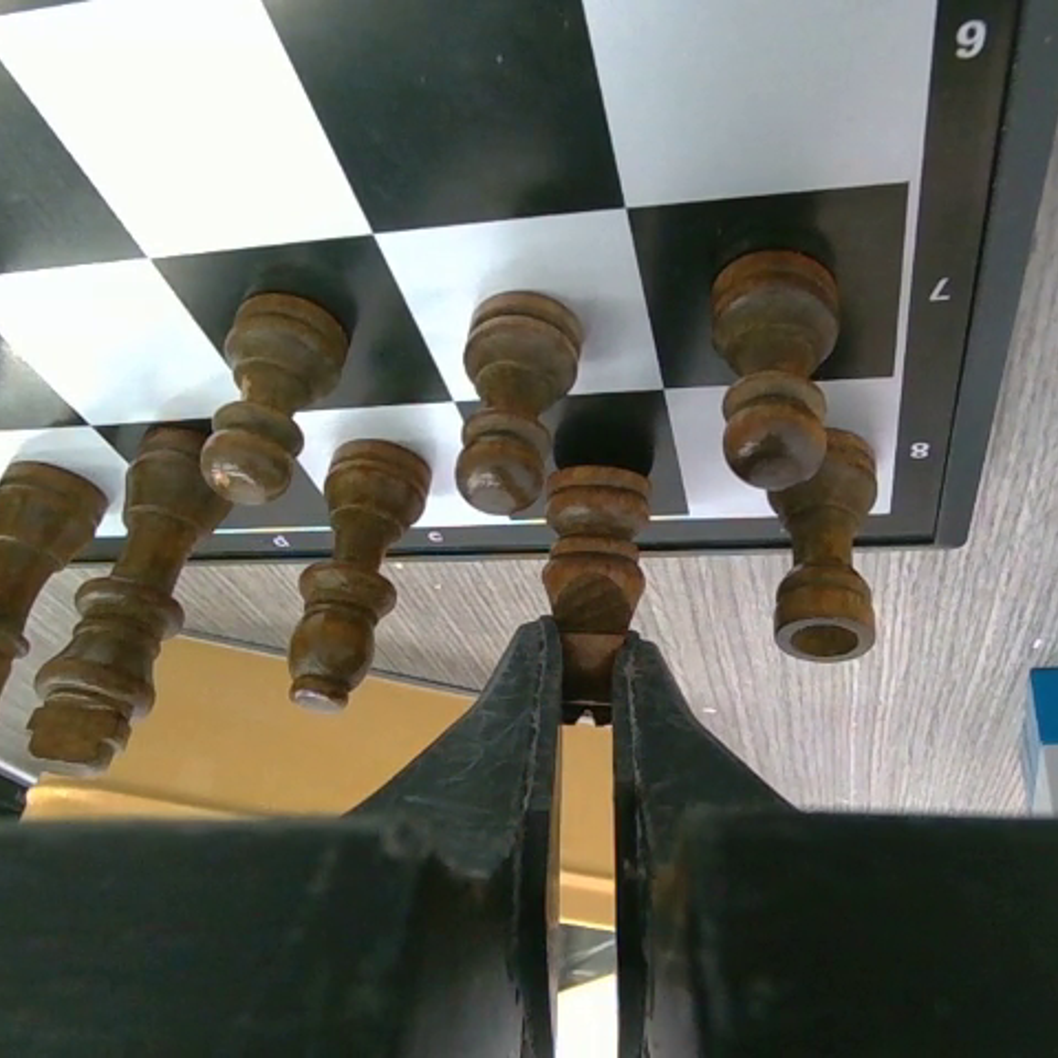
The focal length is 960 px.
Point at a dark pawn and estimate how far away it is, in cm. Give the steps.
Location: (776, 287)
Opposite edges: (775, 252), (775, 488)
Size in the image = 488 - 252 = 236 px
Physical size ≈ 2.9 cm
Depth = focal length × physical size / size in the image = 960 × 2.9 / 236 = 11.8 cm
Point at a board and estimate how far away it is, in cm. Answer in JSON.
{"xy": [23, 177], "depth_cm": 11.4}
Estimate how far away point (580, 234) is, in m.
0.114
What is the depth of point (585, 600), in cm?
14.1
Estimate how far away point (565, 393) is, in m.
0.128
